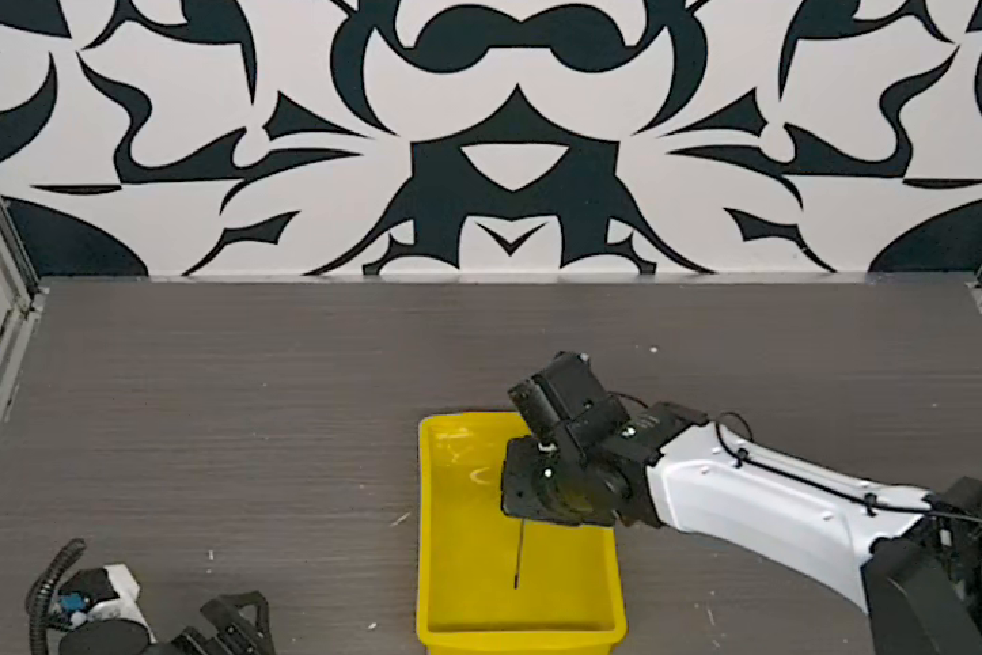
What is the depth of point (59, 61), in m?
1.056
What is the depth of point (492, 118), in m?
1.115
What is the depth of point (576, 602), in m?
0.964
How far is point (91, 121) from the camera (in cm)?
111.2
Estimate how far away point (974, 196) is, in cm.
119.4
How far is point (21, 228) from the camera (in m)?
1.220
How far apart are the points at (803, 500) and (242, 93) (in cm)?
75.2
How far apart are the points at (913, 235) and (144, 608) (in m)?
0.970
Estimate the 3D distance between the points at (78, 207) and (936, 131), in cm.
96.8
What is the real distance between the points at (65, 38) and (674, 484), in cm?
77.1
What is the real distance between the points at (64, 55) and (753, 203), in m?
0.770
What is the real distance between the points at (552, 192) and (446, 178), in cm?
12.3
